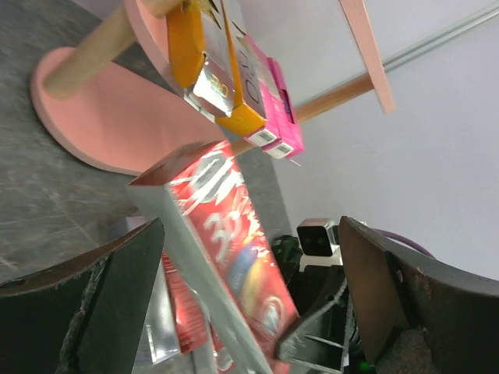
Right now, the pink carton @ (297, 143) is 31cm from the gripper tips.
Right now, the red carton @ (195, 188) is 4cm from the gripper tips.
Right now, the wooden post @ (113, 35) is 26cm from the gripper tips.
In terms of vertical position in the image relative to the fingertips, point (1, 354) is further down.
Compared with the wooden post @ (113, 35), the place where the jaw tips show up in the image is lower.
